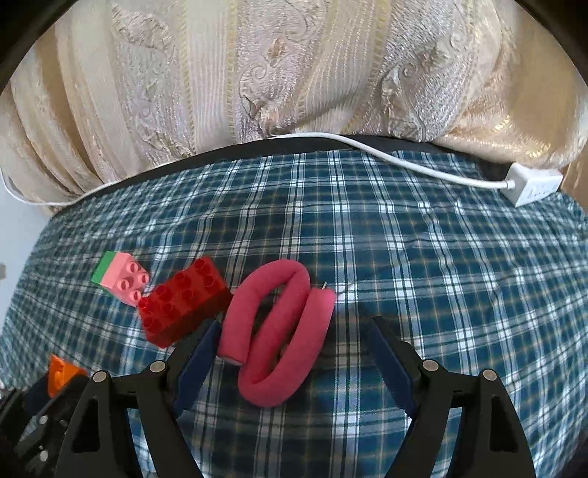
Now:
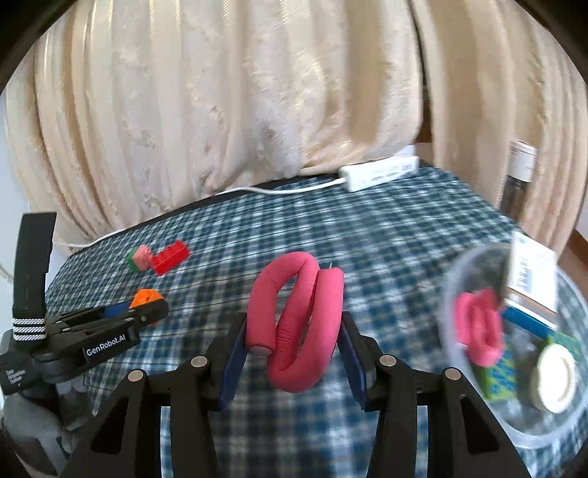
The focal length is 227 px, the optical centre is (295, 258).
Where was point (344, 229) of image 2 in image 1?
[537, 303]
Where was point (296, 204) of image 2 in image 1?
[453, 207]
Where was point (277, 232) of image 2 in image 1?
[450, 285]
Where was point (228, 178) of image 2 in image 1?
[305, 115]
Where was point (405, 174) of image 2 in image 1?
[551, 194]
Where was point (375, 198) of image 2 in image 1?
[543, 234]
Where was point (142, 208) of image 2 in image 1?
[141, 150]
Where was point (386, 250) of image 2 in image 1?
[569, 359]
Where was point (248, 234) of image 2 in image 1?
[387, 270]
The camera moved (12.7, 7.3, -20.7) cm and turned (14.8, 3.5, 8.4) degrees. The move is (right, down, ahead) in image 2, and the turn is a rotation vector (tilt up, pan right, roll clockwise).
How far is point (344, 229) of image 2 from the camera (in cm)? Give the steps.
In image 1: (537, 303)
Lens distortion: too large to triangulate
Estimated depth: about 30.9 cm
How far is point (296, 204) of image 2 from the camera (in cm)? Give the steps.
In image 1: (453, 207)
Lens distortion: too large to triangulate
Estimated depth: about 39.1 cm
